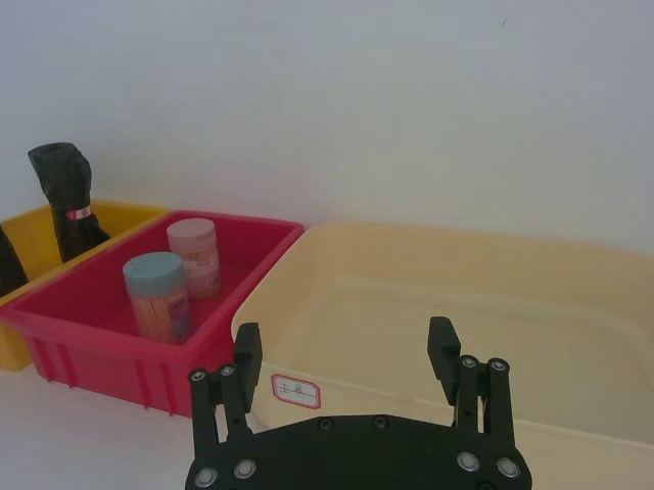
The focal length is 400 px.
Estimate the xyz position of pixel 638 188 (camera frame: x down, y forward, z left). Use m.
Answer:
(-0.053, 0.373, -0.290)

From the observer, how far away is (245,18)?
0.403 m

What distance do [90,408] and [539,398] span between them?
359mm

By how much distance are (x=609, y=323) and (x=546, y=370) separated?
0.102m

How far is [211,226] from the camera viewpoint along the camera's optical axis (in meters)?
0.430

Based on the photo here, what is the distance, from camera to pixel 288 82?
1.380 feet

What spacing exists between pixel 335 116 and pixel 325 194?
0.088 metres

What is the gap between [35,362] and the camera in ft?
1.095

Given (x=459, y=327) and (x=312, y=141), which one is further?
(x=312, y=141)

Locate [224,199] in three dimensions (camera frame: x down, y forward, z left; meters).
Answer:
(-0.057, 0.502, 0.131)

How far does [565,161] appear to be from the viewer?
1.260 ft

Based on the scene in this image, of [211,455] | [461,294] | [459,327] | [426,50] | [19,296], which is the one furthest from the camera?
[461,294]

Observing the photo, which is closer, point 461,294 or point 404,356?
point 404,356

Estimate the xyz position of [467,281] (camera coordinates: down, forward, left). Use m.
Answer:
(0.040, 0.440, -0.152)

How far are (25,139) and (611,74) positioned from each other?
2.269 ft

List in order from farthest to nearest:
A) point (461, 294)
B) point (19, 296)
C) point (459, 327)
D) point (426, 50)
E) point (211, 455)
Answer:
point (461, 294) > point (459, 327) > point (426, 50) > point (19, 296) > point (211, 455)

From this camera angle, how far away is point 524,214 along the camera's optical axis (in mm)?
414

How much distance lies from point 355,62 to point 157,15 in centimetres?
22.1

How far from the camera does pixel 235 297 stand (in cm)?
32.9

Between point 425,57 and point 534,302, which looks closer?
point 425,57

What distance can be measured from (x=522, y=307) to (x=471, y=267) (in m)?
0.066

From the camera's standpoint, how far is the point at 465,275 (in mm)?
438

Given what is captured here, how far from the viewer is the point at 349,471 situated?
0.100m
